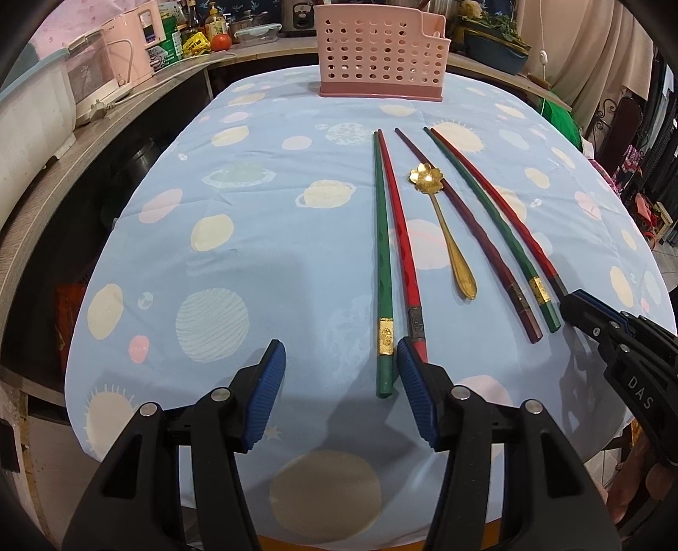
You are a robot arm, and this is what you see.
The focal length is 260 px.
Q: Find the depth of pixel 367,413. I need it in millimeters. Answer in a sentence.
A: The camera is separated from pixel 367,413 by 110mm.
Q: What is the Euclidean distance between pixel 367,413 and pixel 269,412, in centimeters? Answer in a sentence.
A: Going straight from pixel 367,413 to pixel 269,412 covers 4.7cm.
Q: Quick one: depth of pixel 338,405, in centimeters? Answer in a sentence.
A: The camera sees pixel 338,405 at a depth of 11.2cm.
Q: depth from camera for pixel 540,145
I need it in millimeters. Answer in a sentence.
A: The camera is separated from pixel 540,145 by 256mm.
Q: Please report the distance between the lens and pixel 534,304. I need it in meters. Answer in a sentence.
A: The distance between the lens and pixel 534,304 is 0.135m.
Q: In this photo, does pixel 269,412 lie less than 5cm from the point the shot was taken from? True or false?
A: false
